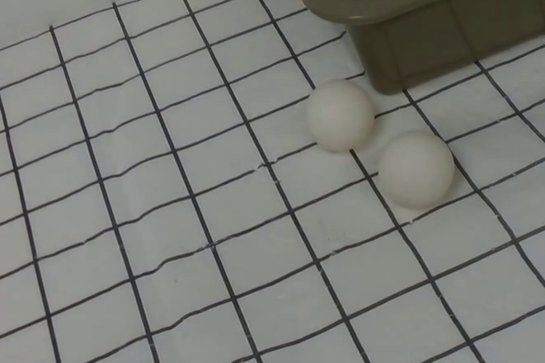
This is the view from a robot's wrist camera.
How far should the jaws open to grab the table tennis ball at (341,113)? 39 mm
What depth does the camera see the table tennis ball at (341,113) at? 417 mm
